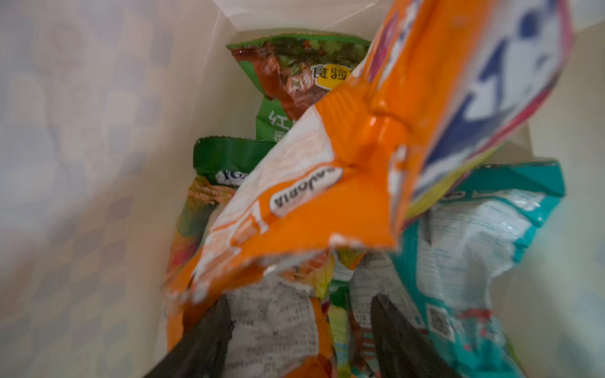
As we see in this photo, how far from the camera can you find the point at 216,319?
0.080 m

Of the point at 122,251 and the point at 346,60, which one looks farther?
the point at 346,60

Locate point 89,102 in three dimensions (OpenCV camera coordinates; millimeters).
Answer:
(-67, -25, 67)

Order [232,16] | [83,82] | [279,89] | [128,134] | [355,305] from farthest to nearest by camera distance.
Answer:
[355,305] > [279,89] > [232,16] > [128,134] > [83,82]

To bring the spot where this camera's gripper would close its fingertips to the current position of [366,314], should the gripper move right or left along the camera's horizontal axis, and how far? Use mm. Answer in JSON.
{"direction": "right", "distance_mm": 46}

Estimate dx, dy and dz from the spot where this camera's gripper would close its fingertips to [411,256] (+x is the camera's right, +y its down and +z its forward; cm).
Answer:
(6.3, -1.4, 2.7)

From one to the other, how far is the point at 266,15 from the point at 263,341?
0.140m

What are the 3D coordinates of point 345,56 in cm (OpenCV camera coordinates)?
(2.7, -7.5, 13.0)

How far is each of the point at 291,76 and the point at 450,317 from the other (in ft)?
0.478

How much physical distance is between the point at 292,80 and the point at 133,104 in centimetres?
7.8

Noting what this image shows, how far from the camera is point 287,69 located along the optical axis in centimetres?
12.4

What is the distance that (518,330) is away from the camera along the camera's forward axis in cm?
11.7

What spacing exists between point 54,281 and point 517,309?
0.712 feet

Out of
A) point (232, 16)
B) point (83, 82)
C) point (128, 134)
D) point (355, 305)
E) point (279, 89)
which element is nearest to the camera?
point (83, 82)

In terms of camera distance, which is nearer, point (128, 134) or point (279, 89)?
point (128, 134)

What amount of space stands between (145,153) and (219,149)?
2.10 inches

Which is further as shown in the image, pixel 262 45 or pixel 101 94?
pixel 262 45

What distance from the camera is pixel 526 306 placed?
0.115 metres

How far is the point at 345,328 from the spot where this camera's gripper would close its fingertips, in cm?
8.3

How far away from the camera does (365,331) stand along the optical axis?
0.492 feet

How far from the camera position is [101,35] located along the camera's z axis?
0.064 m

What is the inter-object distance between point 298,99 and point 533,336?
0.565 feet

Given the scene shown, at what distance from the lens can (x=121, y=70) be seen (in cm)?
7.3

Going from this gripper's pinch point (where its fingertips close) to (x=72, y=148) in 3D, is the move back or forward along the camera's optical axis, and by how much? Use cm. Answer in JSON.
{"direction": "back", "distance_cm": 2.8}

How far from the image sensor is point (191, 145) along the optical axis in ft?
0.413

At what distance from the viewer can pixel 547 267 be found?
0.109 meters

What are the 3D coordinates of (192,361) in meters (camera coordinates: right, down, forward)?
(-0.032, 0.048, 0.063)
